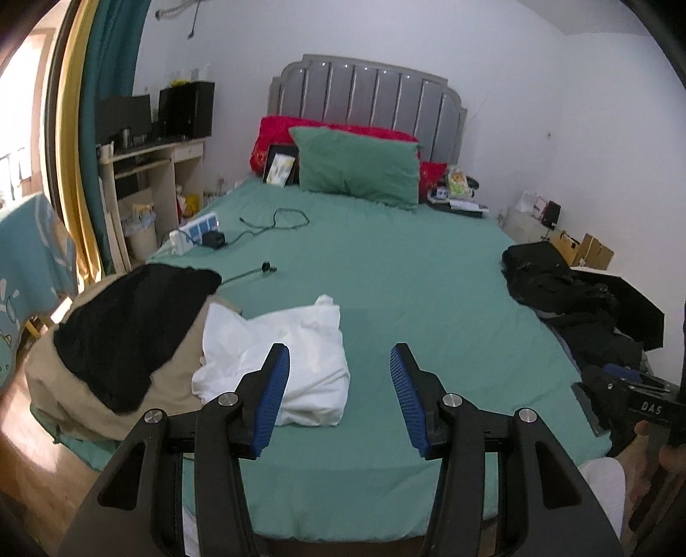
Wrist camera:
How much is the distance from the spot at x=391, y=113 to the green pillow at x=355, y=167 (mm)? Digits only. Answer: 789
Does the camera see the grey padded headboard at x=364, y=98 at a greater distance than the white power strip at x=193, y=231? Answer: Yes.
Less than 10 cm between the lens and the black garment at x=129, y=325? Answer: No.
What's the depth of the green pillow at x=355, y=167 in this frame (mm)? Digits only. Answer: 1216
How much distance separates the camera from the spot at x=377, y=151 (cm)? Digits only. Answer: 118.5
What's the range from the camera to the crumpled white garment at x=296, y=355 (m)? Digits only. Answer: 0.383
